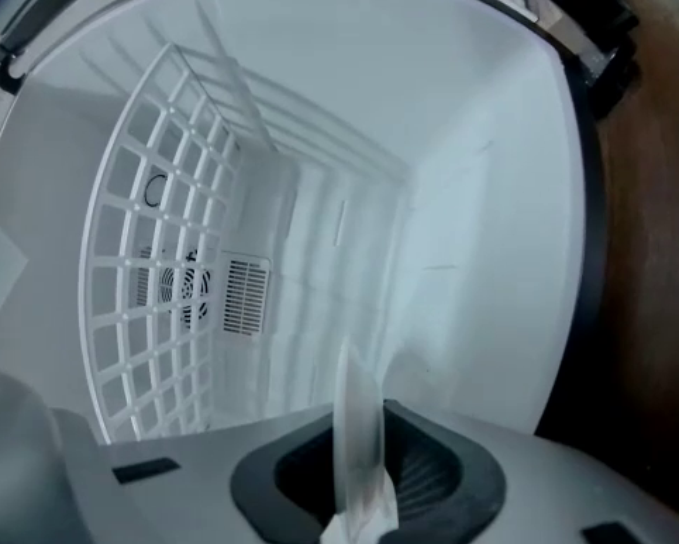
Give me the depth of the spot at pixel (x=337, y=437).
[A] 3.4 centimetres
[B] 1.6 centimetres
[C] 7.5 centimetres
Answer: [C] 7.5 centimetres
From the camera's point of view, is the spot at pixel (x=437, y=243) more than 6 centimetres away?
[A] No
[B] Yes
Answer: [B] Yes
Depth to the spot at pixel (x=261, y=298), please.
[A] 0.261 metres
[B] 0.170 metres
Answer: [A] 0.261 metres
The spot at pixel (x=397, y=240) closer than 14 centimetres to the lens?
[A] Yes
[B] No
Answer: [B] No
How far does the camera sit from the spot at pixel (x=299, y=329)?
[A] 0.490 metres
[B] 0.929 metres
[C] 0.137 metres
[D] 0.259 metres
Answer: [D] 0.259 metres
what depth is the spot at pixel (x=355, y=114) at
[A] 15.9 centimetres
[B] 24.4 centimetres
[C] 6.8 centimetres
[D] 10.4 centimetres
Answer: [A] 15.9 centimetres
